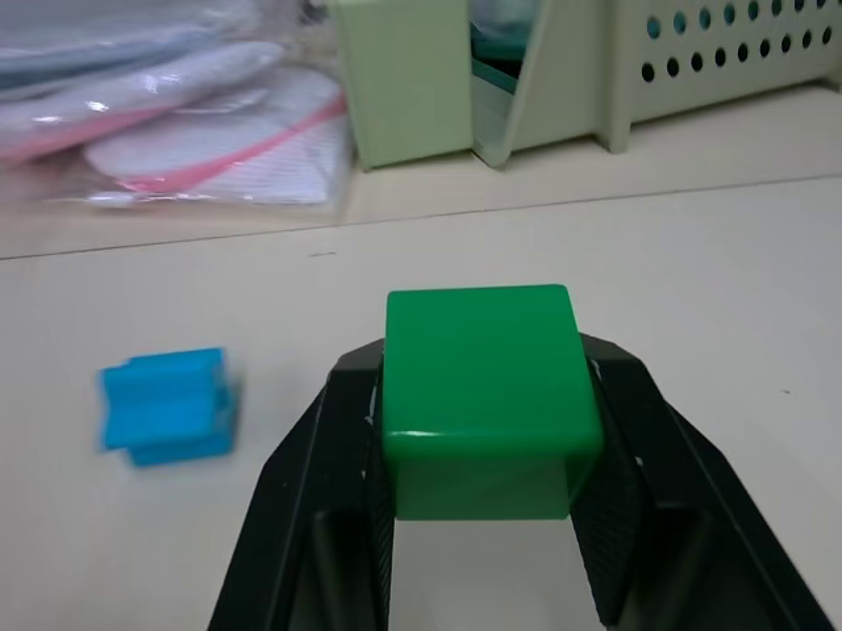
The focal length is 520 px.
the green block at (x=482, y=395) aperture needed ... 0.028m
the green block at (x=482, y=395) depth value ... 0.069m
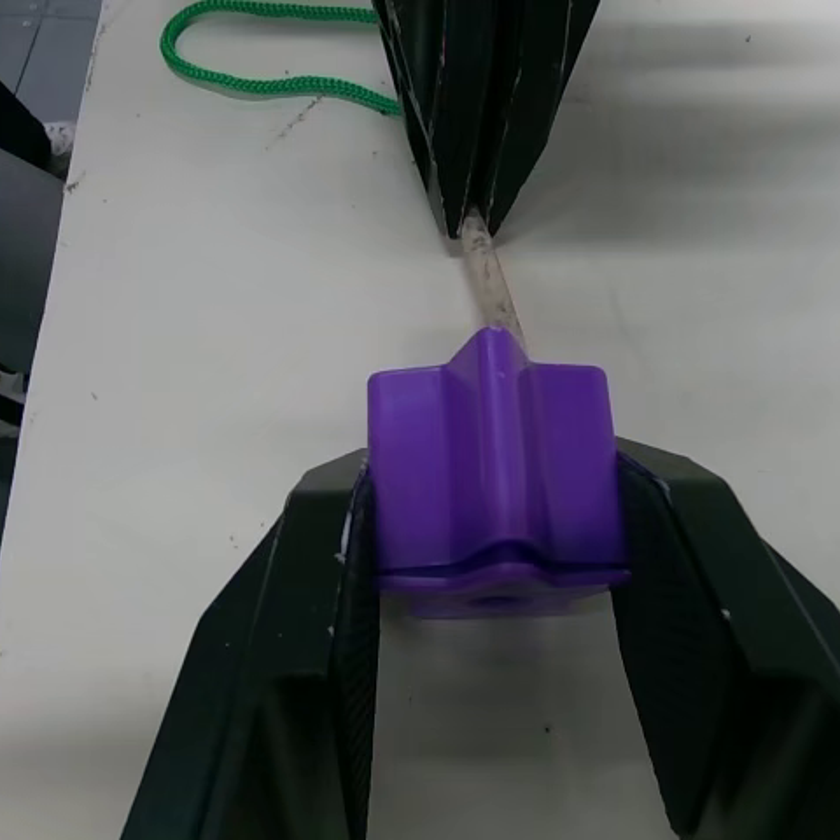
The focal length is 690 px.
the small purple plastic cube at (x=496, y=473) aperture needed ... 0.030m
the small purple plastic cube at (x=496, y=473) depth value ... 0.076m
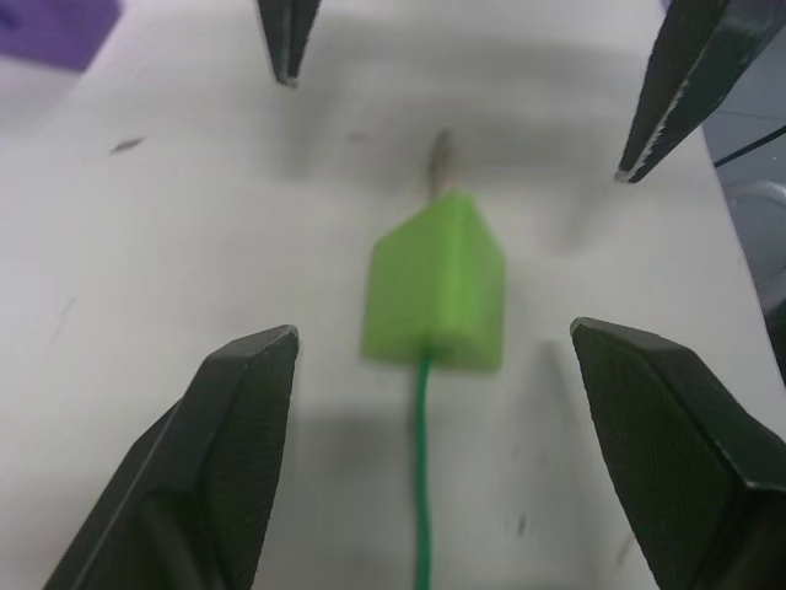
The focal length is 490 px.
the small lime green plastic cube at (x=439, y=287) aperture needed ... 0.032m
the small lime green plastic cube at (x=439, y=287) depth value ... 0.095m
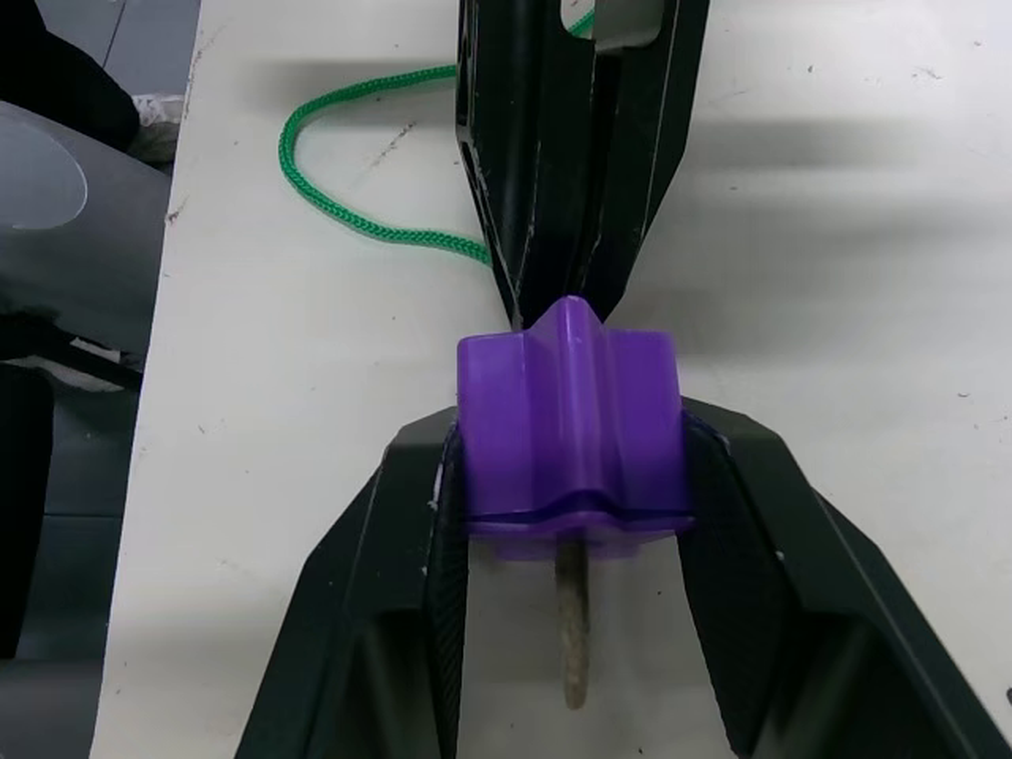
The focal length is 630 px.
the small purple plastic block at (x=574, y=419) aperture needed ... 0.030m
the small purple plastic block at (x=574, y=419) depth value ... 0.077m
